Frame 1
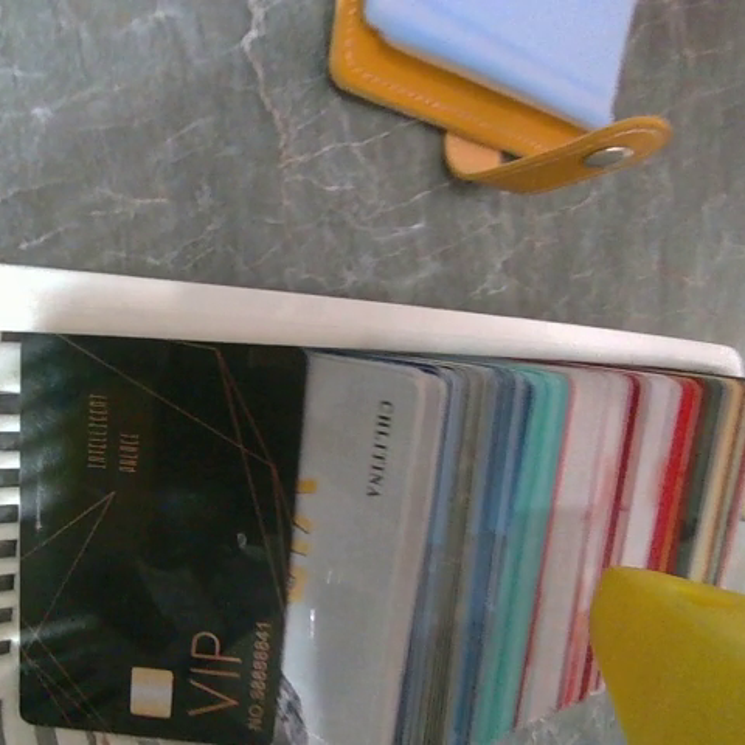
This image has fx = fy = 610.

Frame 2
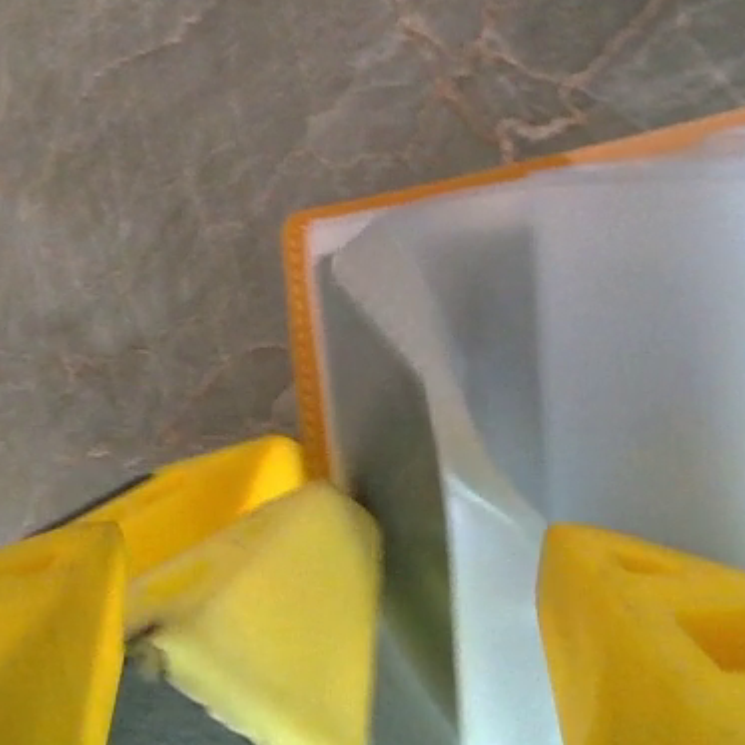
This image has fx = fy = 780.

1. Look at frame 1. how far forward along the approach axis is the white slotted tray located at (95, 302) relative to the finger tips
10 millimetres
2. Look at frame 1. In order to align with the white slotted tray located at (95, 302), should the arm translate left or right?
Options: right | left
left
